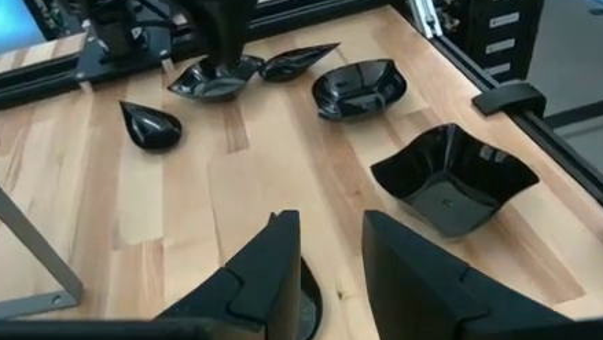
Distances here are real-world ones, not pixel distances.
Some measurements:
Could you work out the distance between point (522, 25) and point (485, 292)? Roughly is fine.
Point (485, 292) lies at a distance from point (522, 25) of about 70 centimetres.
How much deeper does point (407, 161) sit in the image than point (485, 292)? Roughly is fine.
Along the optical axis, point (407, 161) is offset behind point (485, 292) by 28 centimetres.
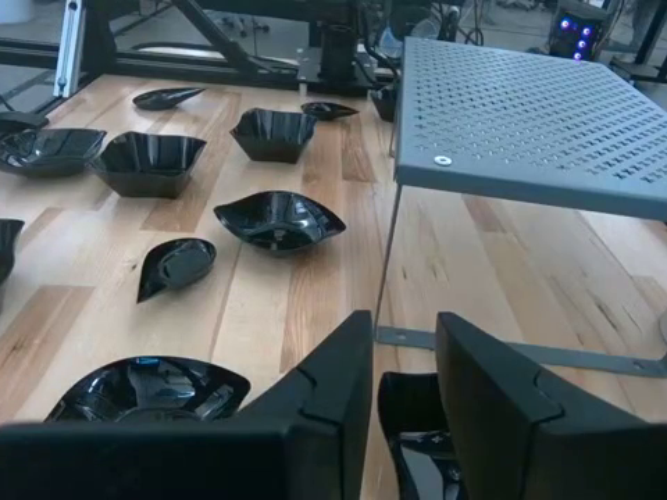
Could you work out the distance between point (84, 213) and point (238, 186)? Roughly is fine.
Point (238, 186) lies at a distance from point (84, 213) of about 14 centimetres.
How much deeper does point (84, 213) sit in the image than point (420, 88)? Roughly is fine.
Along the optical axis, point (84, 213) is offset behind point (420, 88) by 7 centimetres.
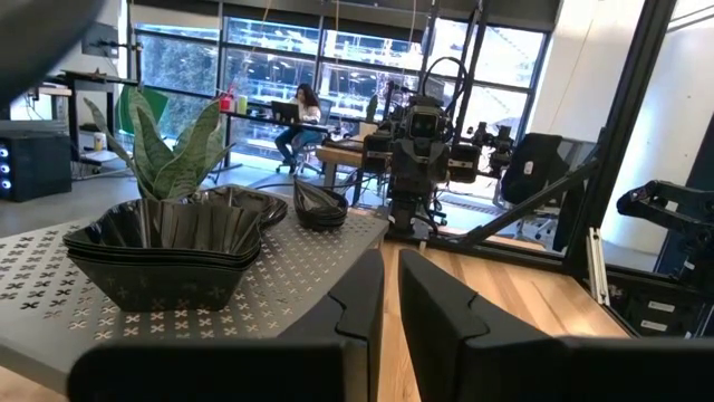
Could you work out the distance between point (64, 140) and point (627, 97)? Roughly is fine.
Point (627, 97) lies at a distance from point (64, 140) of about 383 centimetres.
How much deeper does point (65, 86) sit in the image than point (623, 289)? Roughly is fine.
Along the optical axis, point (65, 86) is offset behind point (623, 289) by 253 centimetres.
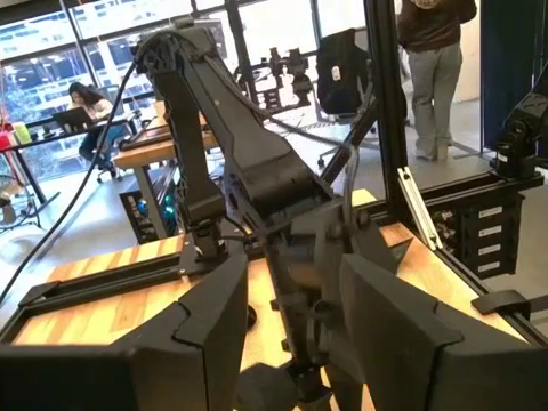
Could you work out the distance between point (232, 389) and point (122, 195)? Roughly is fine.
Point (122, 195) lies at a distance from point (232, 389) of about 272 centimetres.
